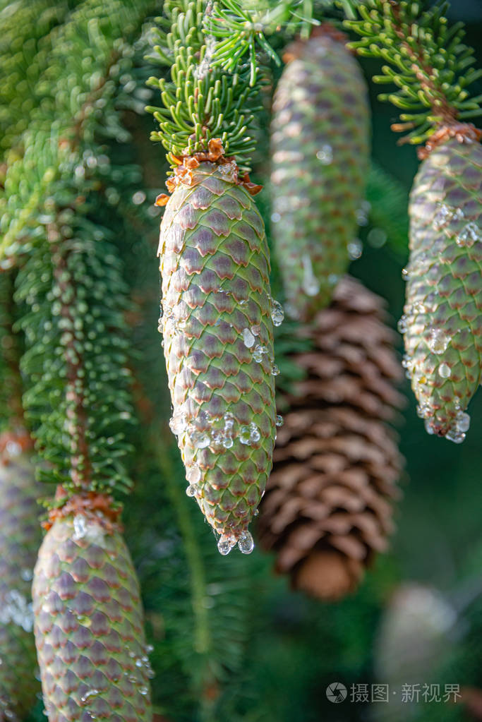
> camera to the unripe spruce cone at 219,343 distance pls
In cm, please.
Approx. 26.4 centimeters.
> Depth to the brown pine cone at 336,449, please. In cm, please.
Approx. 43.3 centimeters.
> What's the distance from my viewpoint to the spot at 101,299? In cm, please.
Approx. 34.4 centimeters.
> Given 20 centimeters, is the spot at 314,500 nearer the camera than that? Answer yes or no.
No.
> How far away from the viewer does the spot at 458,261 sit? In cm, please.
Approx. 28.4 centimeters.
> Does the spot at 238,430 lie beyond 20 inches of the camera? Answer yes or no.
No.
